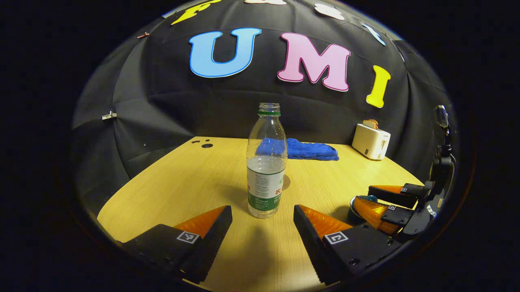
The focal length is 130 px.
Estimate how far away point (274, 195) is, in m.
0.201
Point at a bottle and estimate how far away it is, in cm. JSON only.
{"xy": [268, 140], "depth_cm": 16.8}
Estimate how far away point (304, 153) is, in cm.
49.4
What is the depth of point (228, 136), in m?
0.643
